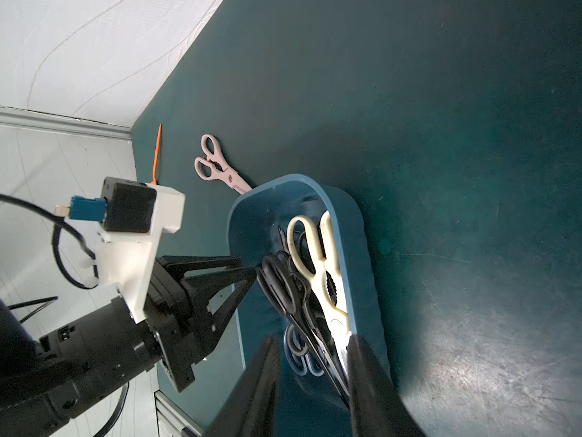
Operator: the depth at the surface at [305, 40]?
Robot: Approximately 28.5 cm.
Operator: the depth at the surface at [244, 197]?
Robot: Approximately 27.4 cm.
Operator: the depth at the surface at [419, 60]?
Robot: Approximately 20.2 cm.
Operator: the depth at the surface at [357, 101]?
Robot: Approximately 24.3 cm.
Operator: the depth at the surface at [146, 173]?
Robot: Approximately 68.3 cm.
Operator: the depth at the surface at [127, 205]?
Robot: Approximately 18.0 cm.
